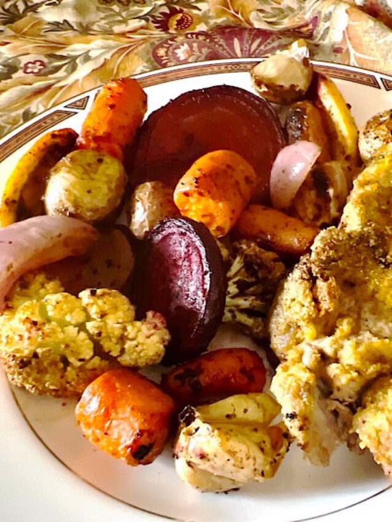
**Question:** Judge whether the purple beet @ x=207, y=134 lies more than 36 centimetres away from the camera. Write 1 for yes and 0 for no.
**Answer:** 1

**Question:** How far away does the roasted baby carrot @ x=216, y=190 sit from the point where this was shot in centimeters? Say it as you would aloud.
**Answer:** Forty centimetres

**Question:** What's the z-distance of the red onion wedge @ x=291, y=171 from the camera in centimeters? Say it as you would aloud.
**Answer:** Forty-two centimetres

